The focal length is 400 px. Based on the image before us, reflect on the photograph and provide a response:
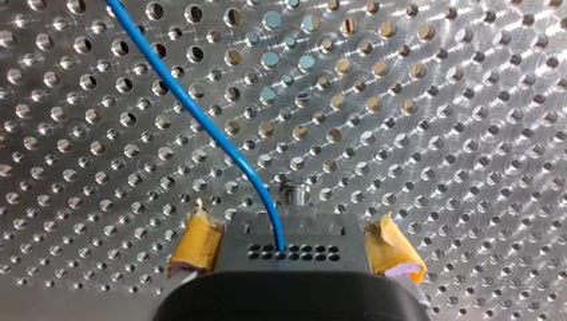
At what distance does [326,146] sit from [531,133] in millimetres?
118

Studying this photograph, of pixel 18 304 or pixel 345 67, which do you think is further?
pixel 18 304

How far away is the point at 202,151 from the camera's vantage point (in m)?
0.246

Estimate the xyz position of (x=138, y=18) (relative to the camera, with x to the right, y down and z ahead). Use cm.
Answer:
(-7.6, -8.0, 21.0)

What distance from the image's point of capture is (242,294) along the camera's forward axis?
0.281 ft

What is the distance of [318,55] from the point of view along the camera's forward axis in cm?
21.7

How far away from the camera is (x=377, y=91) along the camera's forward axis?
226 mm

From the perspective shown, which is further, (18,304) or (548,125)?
(18,304)

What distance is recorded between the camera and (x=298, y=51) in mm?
217

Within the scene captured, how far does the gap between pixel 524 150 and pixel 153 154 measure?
0.222m

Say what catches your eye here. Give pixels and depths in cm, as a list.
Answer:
- connector (298, 253): 10.6 cm

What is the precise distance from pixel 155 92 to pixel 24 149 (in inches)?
3.60

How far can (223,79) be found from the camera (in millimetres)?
224

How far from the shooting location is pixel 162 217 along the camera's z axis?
266mm

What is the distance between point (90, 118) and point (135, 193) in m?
0.053

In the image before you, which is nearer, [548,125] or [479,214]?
[548,125]

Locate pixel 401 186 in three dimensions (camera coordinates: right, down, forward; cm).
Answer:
(7.3, 0.9, 25.2)

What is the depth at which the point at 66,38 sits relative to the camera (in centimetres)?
21.5
